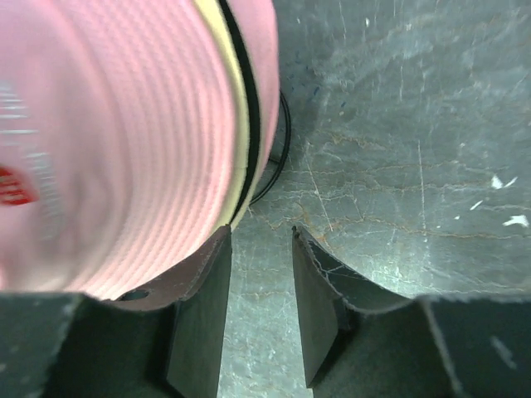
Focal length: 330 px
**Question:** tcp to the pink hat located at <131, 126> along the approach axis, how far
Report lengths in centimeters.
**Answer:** approx. 3.5 centimeters

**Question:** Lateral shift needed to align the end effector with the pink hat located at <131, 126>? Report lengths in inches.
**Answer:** left: 2.3 inches

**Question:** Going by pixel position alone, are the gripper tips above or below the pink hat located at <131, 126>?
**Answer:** below

